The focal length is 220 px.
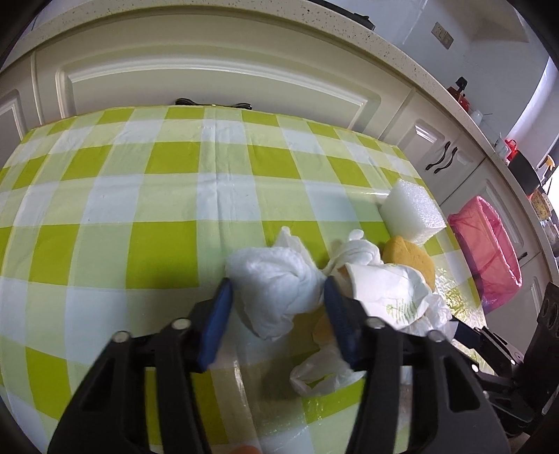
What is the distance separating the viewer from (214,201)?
0.186 metres

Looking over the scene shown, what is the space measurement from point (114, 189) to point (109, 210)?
2.5 cm

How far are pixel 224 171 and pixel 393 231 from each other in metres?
0.202

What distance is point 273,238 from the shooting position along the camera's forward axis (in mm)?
183

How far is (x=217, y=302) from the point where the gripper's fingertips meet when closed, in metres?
0.047

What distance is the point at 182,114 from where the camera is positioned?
25.0cm

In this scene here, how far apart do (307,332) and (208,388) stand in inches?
3.23

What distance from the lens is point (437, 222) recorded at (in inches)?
7.99

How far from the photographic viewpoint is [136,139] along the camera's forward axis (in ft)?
0.657

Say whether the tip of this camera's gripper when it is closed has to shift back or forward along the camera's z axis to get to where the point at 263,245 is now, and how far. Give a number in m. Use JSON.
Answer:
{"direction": "forward", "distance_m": 0.046}

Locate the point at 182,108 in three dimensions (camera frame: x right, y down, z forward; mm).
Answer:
(-142, -180, 259)

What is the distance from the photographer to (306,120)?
1.115ft

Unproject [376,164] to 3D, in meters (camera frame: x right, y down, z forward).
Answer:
(0.169, -0.114, 0.332)

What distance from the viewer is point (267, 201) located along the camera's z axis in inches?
8.04

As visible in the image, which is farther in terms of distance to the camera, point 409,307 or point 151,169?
point 151,169

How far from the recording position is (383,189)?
0.956ft

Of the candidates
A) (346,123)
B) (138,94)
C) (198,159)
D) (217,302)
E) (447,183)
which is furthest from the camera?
(447,183)

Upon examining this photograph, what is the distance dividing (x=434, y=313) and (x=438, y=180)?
2.388ft

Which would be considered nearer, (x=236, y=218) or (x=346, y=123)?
(x=236, y=218)

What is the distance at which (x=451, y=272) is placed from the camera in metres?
0.247

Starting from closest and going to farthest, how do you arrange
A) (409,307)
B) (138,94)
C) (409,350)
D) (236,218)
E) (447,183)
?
(409,350) < (409,307) < (236,218) < (138,94) < (447,183)

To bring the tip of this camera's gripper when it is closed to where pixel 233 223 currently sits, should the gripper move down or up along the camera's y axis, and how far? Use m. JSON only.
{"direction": "up", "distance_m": 0.040}

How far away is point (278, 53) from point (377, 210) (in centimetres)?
27.3

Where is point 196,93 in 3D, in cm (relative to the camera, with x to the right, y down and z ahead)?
(-13.2, -22.0, 27.6)

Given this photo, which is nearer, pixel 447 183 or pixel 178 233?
pixel 178 233

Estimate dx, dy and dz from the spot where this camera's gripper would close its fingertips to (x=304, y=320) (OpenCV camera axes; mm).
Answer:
(19, 33, 20)

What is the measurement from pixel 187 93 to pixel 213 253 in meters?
0.279
